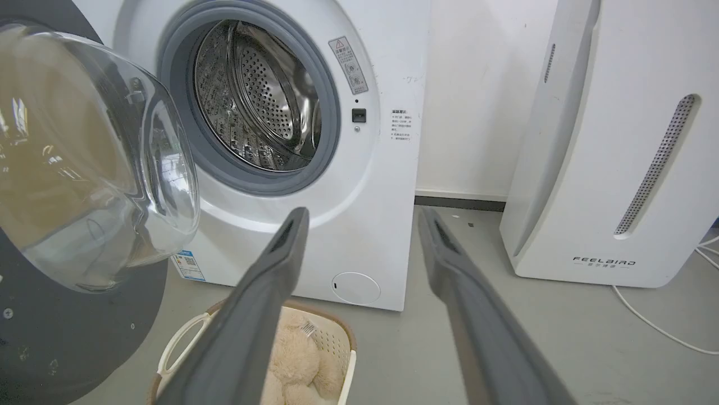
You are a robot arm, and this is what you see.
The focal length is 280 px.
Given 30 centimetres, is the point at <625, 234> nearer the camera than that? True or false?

false

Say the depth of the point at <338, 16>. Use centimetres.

around 37.0 centimetres

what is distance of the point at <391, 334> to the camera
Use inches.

around 25.2 inches

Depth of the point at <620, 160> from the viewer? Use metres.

around 0.522 metres

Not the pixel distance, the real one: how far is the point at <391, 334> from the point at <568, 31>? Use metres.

around 0.725 metres

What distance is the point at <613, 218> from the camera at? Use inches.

around 23.3 inches

